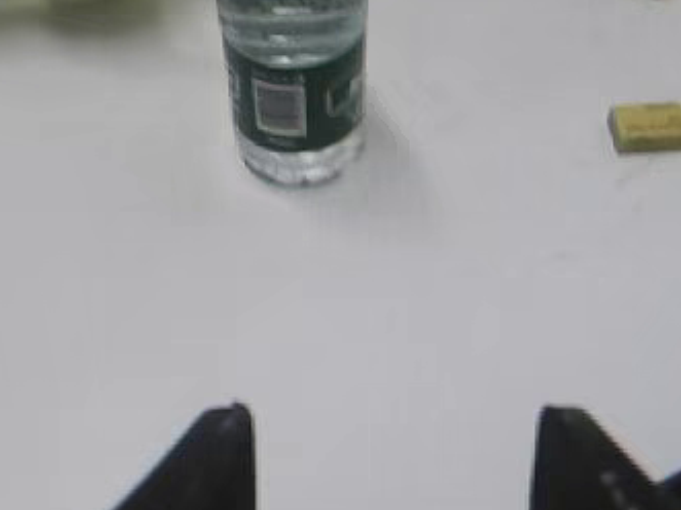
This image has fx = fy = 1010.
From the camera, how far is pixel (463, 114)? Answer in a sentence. I'd estimate 471 mm.
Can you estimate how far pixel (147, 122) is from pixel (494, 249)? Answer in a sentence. They're about 172 mm apart.
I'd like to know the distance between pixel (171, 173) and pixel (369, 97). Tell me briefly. Straight line: 100 mm.
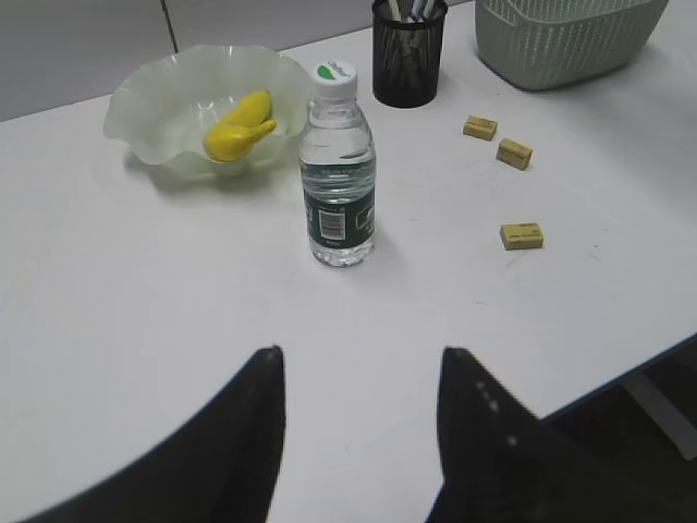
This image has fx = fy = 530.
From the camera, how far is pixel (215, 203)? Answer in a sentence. I'd estimate 524 mm.
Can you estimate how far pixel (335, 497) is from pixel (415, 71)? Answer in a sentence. They're about 442 mm apart.
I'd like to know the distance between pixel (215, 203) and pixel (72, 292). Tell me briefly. Straight line: 147 mm.
